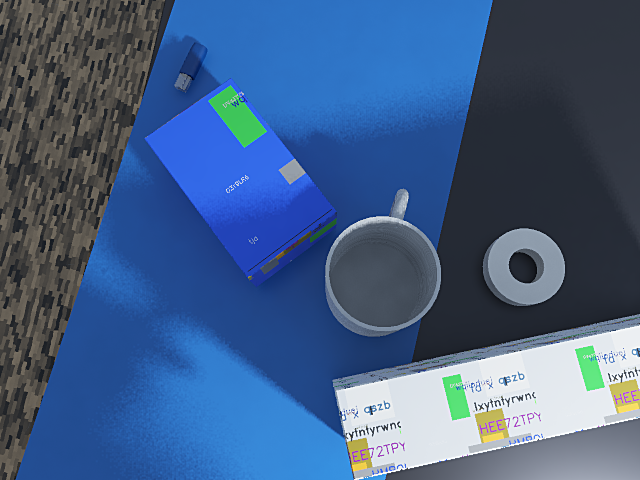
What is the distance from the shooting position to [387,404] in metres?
0.364

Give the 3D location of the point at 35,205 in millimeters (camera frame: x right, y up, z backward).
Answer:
(-664, 81, -1436)

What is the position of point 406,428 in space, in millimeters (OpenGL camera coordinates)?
(51, -111, -361)

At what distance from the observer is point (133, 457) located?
21.49 inches

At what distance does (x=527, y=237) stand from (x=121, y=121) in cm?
116.3

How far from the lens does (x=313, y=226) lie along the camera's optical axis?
1.706ft

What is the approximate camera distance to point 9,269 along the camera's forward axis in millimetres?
1407

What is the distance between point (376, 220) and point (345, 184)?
0.121 metres

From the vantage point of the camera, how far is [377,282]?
22.42 inches

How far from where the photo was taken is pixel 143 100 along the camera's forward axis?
611 millimetres

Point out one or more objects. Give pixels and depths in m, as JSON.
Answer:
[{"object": "plug", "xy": [191, 66], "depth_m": 0.604}, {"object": "box", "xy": [243, 181], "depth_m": 0.528}]

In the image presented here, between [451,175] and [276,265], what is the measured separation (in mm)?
191

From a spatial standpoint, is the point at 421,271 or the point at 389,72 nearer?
the point at 421,271

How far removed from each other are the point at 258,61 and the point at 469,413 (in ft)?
1.341

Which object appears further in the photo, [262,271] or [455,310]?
[455,310]

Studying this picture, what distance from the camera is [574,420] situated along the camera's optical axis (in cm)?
36.1

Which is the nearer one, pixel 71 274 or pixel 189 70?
pixel 189 70

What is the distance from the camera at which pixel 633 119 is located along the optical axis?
0.602m
